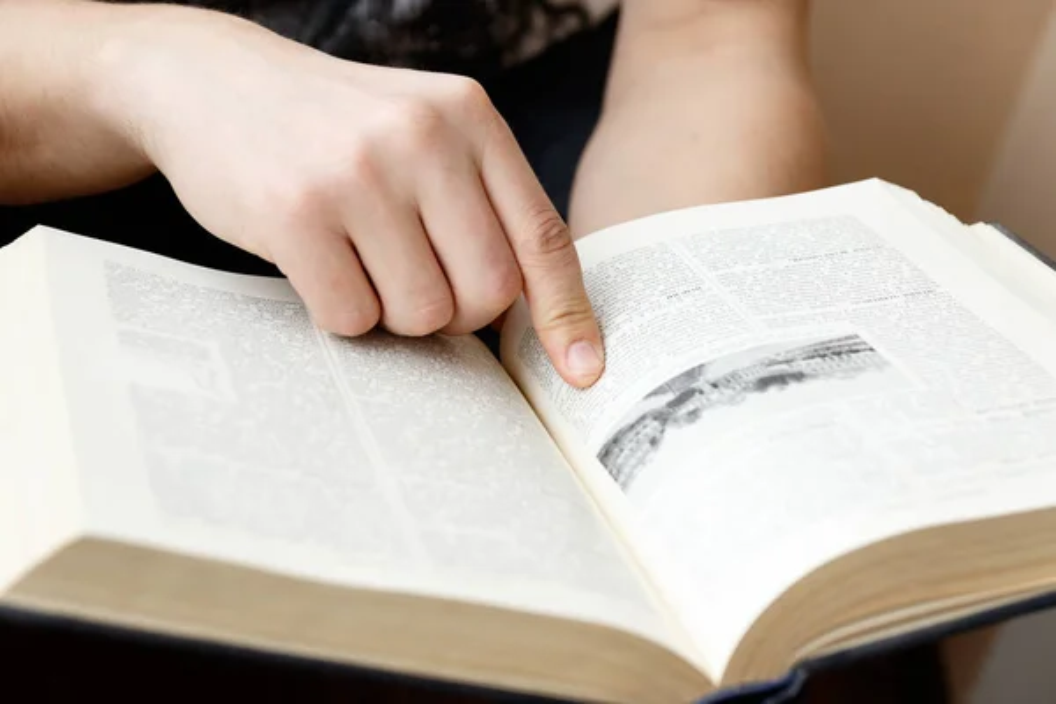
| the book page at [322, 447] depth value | 40.6cm |
